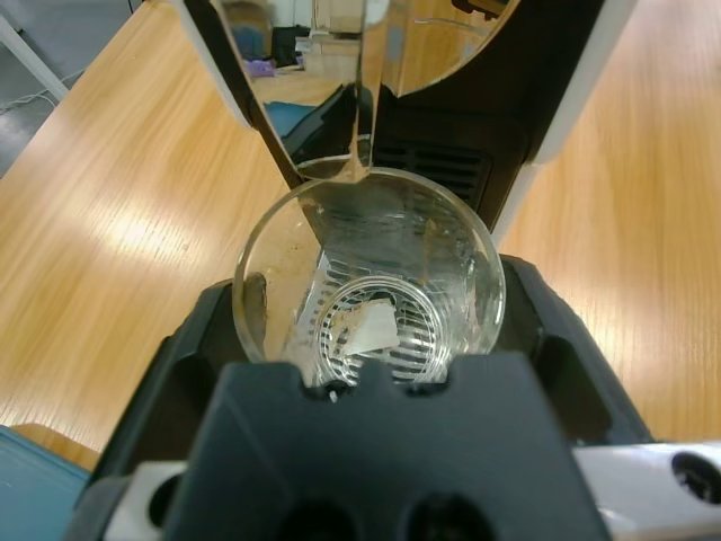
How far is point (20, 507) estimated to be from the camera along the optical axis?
0.593 feet

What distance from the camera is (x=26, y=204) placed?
0.888ft

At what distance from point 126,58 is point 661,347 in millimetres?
506

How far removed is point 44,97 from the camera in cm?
161.7

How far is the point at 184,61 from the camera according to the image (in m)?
0.32

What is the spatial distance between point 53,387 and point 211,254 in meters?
0.13

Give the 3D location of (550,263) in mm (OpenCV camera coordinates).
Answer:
(111, -18, 204)

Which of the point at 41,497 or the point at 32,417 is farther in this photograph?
the point at 32,417

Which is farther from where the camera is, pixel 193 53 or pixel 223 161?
pixel 193 53

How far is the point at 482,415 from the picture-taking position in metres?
0.05

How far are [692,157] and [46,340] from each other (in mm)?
454

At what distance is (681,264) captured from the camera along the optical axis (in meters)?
0.20

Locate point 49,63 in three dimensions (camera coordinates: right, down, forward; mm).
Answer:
(-1630, -1168, 1623)

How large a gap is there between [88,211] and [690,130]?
45.1cm

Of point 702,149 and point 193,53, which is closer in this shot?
point 702,149

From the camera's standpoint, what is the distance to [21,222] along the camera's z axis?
263mm

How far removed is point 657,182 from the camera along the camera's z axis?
0.22 meters
